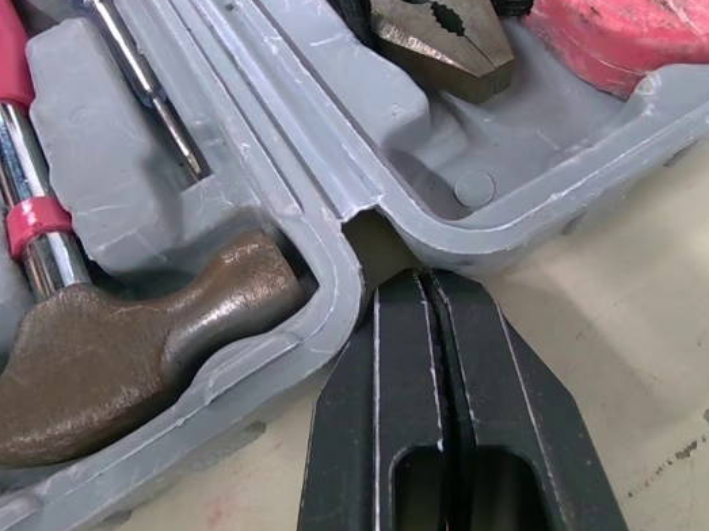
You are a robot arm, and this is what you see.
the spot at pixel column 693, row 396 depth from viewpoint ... 3.7 inches
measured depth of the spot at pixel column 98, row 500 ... 2.9 inches
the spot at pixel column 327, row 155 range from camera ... 3.6 inches
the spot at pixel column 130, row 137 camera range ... 4.1 inches
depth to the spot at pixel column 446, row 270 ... 3.6 inches
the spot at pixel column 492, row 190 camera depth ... 4.1 inches
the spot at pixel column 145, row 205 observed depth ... 3.8 inches
